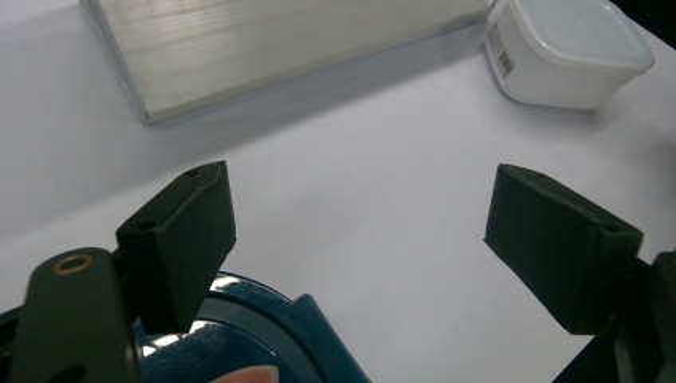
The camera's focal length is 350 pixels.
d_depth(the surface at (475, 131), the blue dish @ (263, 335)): 17.7 cm
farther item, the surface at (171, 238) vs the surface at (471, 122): the surface at (471, 122)
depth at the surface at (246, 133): 27.1 cm
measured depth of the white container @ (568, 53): 29.3 cm
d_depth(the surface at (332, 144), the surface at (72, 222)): 6.7 cm
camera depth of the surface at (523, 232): 9.2 cm
